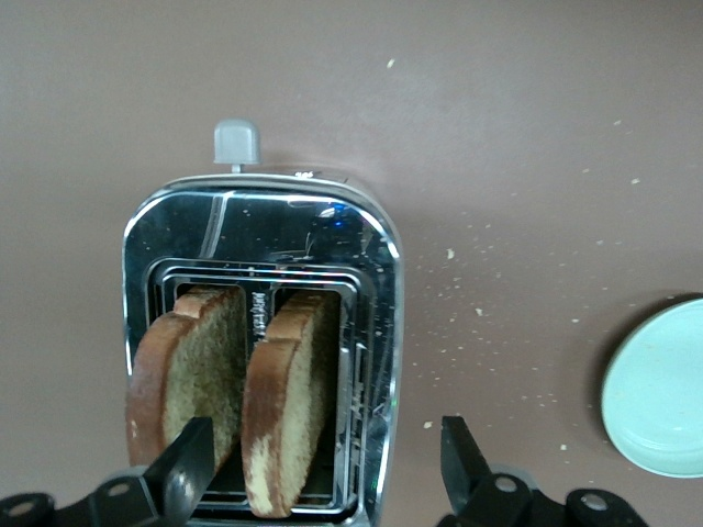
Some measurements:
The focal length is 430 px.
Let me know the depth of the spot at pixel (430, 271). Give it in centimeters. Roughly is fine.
41 cm
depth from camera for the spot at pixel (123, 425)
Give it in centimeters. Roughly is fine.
45 cm
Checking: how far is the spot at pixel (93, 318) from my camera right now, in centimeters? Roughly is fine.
42 cm
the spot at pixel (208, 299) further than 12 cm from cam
yes
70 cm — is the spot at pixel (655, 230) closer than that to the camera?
yes
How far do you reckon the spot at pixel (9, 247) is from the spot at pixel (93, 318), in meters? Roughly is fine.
0.10 m
